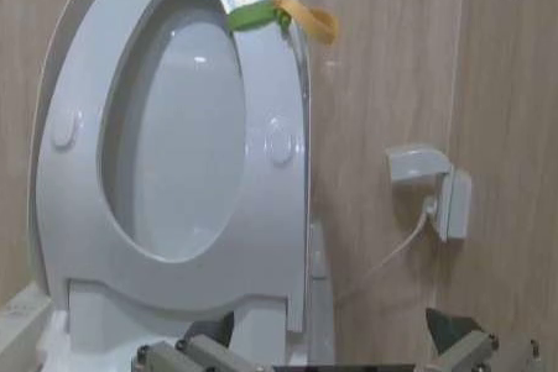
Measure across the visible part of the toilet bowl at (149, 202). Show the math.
Actual size ≈ 38.3 cm
Opposite edges: (31, 184), (310, 227)
Size in pixels = sqrt((310 - 31)^2 + (227 - 184)^2) = 282 px
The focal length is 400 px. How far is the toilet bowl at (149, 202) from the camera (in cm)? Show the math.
Distance = focal length * actual size / size in pixels = 400 * 38.3 / 282 = 54.3 cm
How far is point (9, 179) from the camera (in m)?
0.903
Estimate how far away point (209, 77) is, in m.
0.603
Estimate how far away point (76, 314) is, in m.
0.574
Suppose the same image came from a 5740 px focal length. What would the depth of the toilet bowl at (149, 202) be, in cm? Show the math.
Distance = focal length * actual size / size in pixels = 5740 * 38.3 / 282 = 779.6 cm
